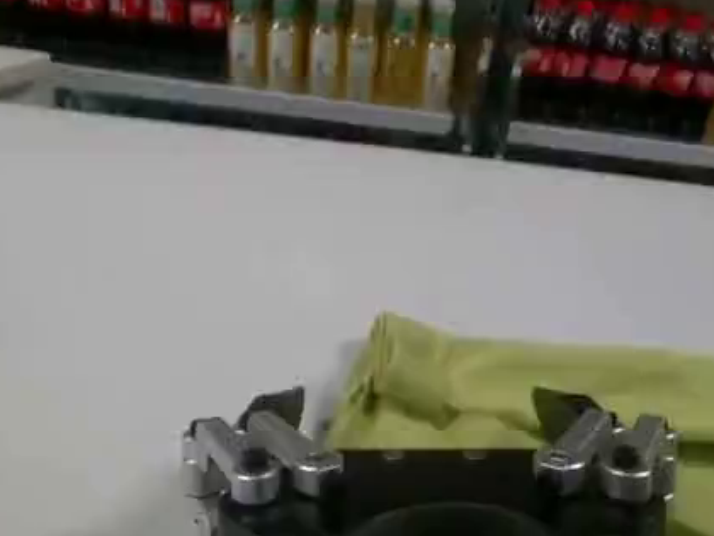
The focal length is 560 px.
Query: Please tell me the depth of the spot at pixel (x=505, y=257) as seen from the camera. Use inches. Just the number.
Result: 15.7
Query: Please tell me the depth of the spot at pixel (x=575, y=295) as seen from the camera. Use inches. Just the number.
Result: 14.2
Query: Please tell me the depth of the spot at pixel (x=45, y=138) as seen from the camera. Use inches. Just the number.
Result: 19.6
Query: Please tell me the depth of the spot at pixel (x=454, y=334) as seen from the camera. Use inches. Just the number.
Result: 11.9
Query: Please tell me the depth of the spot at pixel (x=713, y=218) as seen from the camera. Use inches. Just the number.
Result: 20.7
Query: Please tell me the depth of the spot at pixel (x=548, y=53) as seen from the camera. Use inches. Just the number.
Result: 40.8
